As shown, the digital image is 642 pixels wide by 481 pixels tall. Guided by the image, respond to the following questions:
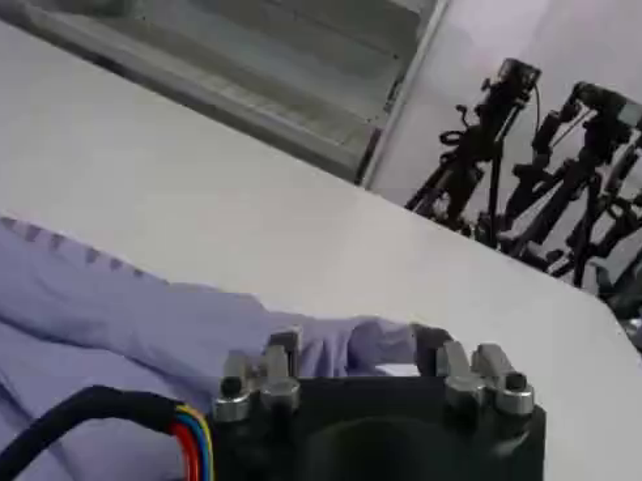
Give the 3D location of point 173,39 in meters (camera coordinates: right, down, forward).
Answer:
(-0.446, -0.607, 1.347)

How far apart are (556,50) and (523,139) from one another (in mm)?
293

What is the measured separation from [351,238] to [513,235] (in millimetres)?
806

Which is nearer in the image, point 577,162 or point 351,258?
point 351,258

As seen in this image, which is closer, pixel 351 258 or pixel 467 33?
pixel 351 258

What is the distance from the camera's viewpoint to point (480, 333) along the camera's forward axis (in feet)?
1.390

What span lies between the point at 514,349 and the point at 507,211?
0.753 metres

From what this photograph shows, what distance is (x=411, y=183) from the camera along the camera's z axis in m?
1.391

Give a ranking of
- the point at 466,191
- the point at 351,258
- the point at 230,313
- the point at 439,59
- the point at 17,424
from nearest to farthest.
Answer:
the point at 17,424
the point at 230,313
the point at 351,258
the point at 466,191
the point at 439,59

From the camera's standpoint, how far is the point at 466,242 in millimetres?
619

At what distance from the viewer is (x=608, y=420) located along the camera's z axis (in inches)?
14.62

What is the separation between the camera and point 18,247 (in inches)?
11.86

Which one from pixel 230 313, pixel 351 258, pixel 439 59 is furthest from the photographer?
pixel 439 59

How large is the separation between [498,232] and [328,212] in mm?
731

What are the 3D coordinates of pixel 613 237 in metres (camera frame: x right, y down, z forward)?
(0.836, -0.009, 1.178)

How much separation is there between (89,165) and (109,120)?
0.429 feet

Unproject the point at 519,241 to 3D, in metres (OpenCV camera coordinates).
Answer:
(0.526, 0.002, 1.112)

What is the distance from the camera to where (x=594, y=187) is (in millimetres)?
1054

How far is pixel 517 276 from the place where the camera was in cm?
57.8

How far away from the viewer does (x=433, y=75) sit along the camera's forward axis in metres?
1.258

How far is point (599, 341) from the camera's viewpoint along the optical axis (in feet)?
1.639

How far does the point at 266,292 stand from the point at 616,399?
36.0 cm
